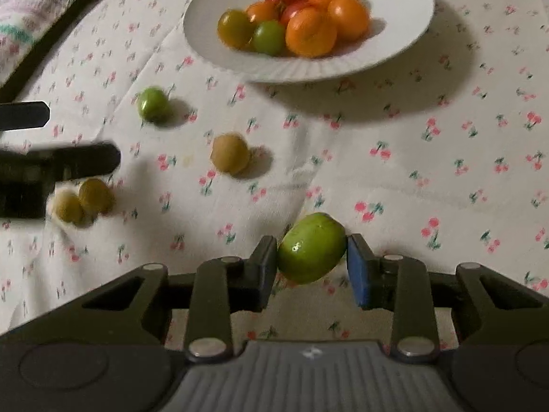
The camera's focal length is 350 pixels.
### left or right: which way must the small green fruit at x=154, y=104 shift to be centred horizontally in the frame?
right

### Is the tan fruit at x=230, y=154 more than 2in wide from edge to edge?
no

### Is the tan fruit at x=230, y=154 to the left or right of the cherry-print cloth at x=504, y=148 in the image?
left

